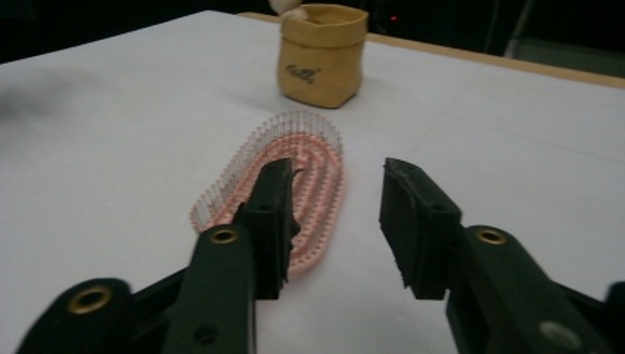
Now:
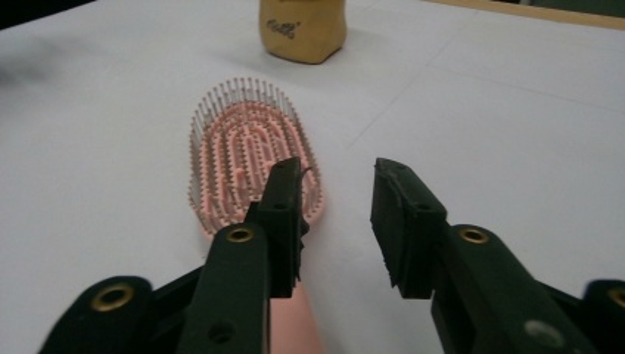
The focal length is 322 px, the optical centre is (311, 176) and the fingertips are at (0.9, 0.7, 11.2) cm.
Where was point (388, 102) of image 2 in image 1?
[409, 150]
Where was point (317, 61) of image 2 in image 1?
[335, 105]
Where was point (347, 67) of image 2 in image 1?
[364, 112]
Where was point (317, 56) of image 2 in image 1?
[335, 101]
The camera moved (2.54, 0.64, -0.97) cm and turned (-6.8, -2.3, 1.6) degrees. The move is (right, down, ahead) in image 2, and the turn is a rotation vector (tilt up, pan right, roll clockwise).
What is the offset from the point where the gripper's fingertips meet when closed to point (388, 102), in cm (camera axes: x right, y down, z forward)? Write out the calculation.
In image 1: (409, 150)
Lens distortion: small
Without the rotation = (409, 150) rotated by (6.8, 2.3, -1.6) degrees = (424, 107)
Parallax in x = 424 − 388 = 36 px
Pixels from centre = 424 − 311 = 113 px
Depth = (focal length × move right − pixels from centre × move ahead) ÷ parallax = (322 × 2.54 − 113 × (-0.97)) ÷ 36 = (817.88 − (-109.61)) ÷ 36 = 927.49 ÷ 36 = 25.8 cm
Right of the camera = (x − centre x) × depth ÷ focal length = (388 − 311) × 25.8 ÷ 322 = 6.2 cm
Down from the camera = (y − centre y) × depth ÷ focal length = (102 − 176) × 25.8 ÷ 322 = -5.9 cm
Offset = (right, down, depth) − fingertips = (6.2, -5.9, 25.8) − (0.9, 0.7, 11.2) = (5.3, -6.6, 14.6) cm
Would closing now pinch that exact spot? no
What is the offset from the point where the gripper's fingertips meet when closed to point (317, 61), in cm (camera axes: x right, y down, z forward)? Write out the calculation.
In image 1: (335, 105)
Lens distortion: small
Without the rotation = (335, 105) rotated by (6.8, 2.3, -1.6) degrees = (346, 62)
Parallax in x = 346 − 317 = 29 px
Pixels from centre = 346 − 311 = 35 px
Depth = (focal length × move right − pixels from centre × move ahead) ÷ parallax = (322 × 2.54 − 35 × (-0.97)) ÷ 29 = (817.88 − (-33.95)) ÷ 29 = 851.83 ÷ 29 = 29.4 cm
Right of the camera = (x − centre x) × depth ÷ focal length = (317 − 311) × 29.4 ÷ 322 = 0.5 cm
Down from the camera = (y − centre y) × depth ÷ focal length = (61 − 176) × 29.4 ÷ 322 = -10.5 cm
Offset = (right, down, depth) − fingertips = (0.5, -10.5, 29.4) − (0.9, 0.7, 11.2) = (-0.4, -11.2, 18.2) cm
Would closing now pinch that exact spot? no
